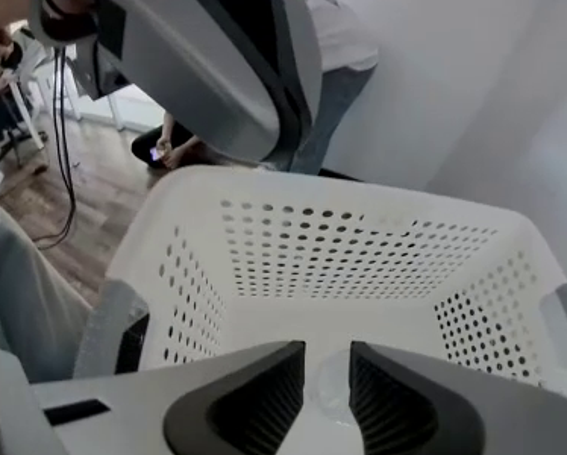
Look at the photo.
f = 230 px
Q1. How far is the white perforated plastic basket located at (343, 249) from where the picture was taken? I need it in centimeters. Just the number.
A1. 22.7

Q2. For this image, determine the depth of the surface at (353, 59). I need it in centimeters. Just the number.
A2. 69.4

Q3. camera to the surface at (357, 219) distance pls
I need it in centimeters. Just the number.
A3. 19.3

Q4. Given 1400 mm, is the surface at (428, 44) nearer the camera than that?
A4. Yes

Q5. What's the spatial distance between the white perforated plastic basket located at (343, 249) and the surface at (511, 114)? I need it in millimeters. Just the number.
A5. 994

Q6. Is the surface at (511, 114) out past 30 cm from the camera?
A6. Yes

